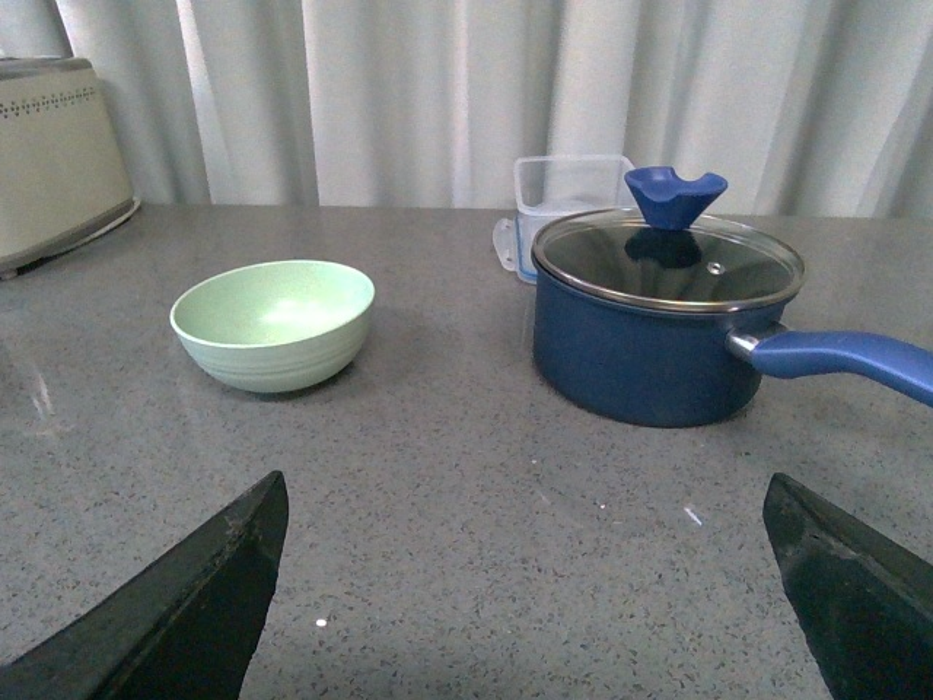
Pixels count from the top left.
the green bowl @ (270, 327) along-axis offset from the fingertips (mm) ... 323
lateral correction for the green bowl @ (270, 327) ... left
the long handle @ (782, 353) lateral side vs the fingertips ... right
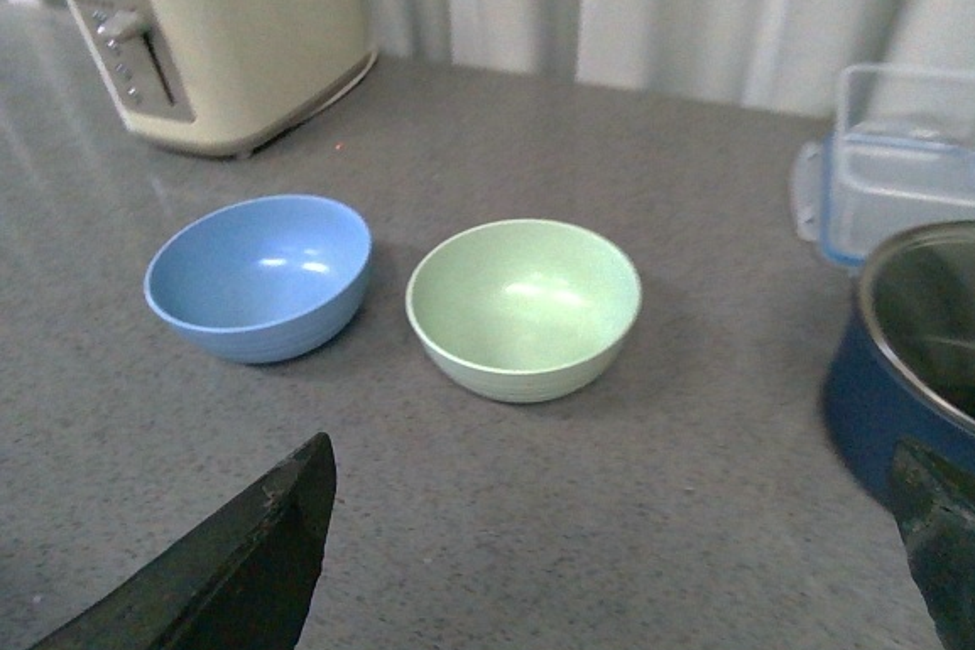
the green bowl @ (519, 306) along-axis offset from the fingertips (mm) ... 311
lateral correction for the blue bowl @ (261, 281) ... left
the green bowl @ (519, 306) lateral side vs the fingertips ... left
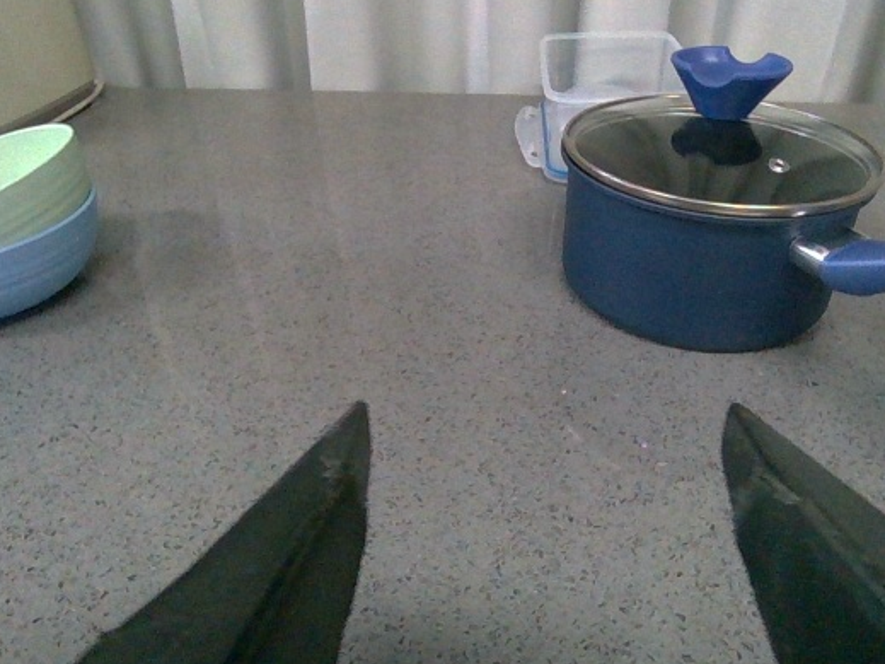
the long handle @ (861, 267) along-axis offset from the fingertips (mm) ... 177
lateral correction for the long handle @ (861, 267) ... right
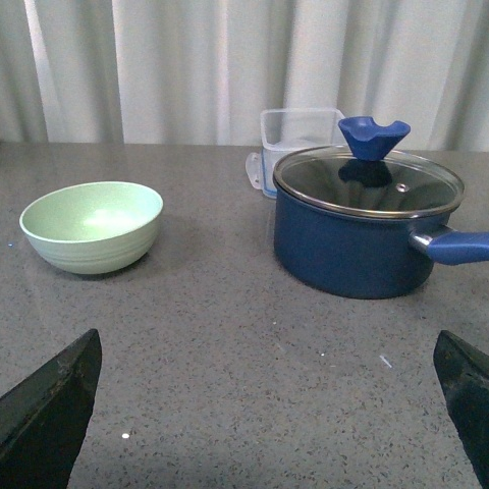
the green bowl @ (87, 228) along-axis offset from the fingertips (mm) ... 322
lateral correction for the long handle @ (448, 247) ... right
